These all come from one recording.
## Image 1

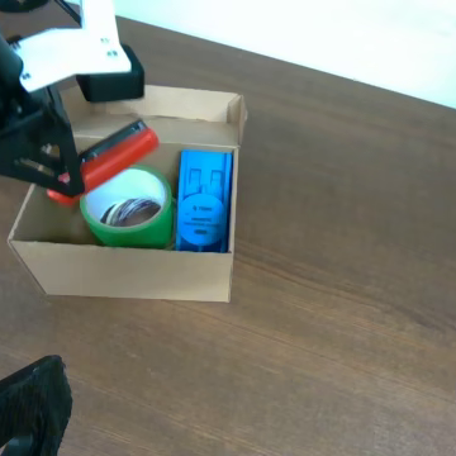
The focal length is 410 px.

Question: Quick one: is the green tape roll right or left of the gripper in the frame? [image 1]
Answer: Left

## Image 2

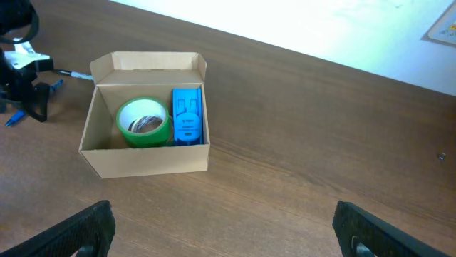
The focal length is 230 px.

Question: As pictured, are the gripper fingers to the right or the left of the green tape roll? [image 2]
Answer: Right

